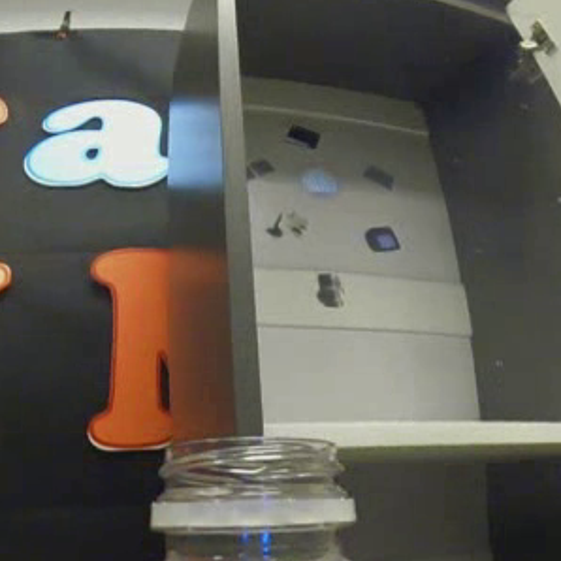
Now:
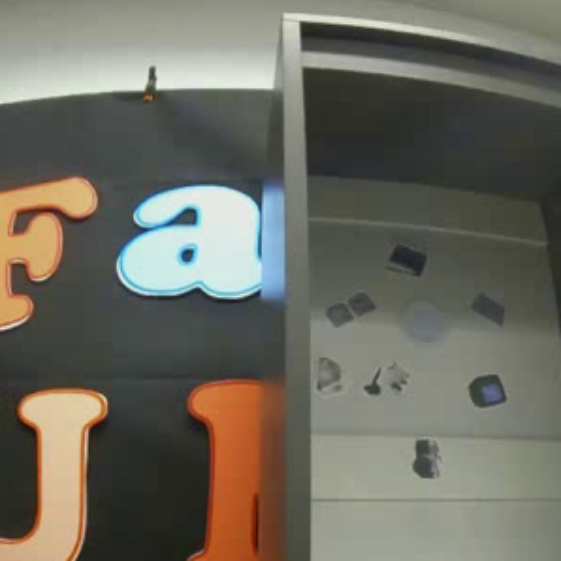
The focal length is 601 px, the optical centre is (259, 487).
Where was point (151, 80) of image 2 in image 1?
[66, 21]
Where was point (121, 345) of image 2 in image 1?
[24, 228]
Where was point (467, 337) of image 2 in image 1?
[360, 196]
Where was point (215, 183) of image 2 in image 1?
[120, 98]
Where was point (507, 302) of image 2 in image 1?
[395, 172]
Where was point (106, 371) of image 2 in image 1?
[9, 249]
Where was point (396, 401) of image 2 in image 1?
[297, 243]
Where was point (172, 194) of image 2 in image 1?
[79, 107]
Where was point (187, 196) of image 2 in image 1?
[93, 108]
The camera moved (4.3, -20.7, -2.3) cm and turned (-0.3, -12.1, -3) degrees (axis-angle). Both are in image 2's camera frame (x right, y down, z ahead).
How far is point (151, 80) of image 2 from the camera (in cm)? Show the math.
In image 1: (66, 21)
Lens distortion: too large to triangulate
Depth ≈ 88.1 cm
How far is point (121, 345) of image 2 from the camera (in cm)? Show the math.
In image 1: (24, 228)
Lens distortion: too large to triangulate
Depth ≈ 80.1 cm
